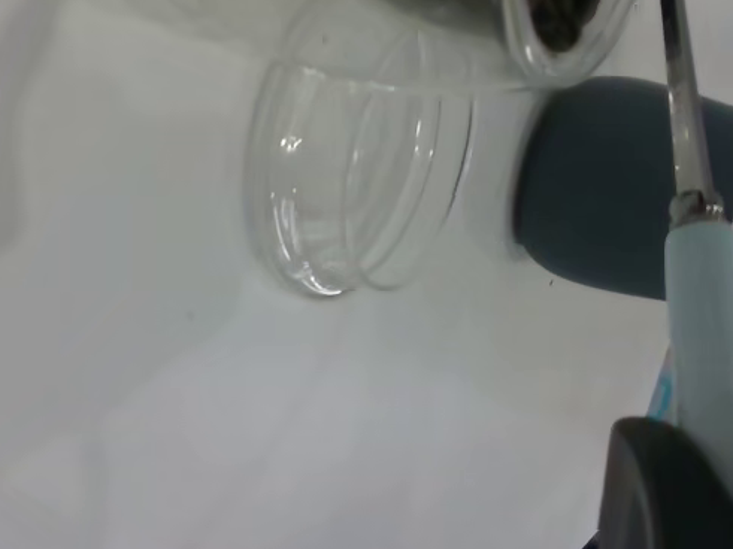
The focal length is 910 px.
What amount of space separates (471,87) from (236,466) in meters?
0.158

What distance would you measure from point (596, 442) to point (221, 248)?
0.595m

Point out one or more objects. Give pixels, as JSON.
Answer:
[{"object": "spoon handle", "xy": [712, 328]}]

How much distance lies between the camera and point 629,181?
369 mm

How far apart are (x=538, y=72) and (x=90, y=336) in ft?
0.360

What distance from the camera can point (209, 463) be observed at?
255mm

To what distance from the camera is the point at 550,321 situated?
0.519 m

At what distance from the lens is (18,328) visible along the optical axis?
0.598ft

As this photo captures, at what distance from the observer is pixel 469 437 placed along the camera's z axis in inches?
17.69

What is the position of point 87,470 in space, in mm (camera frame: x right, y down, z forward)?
(-64, 45, 212)

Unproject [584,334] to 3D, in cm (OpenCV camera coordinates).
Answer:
(14.4, 4.0, 60.8)

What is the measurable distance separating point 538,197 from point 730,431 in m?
0.290

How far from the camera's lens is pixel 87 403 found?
0.674 ft

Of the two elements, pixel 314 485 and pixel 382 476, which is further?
pixel 382 476

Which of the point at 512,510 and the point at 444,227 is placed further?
the point at 512,510

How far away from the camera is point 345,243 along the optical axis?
0.931 ft

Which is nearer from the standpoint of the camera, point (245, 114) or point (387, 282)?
point (245, 114)

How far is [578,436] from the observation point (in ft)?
2.266
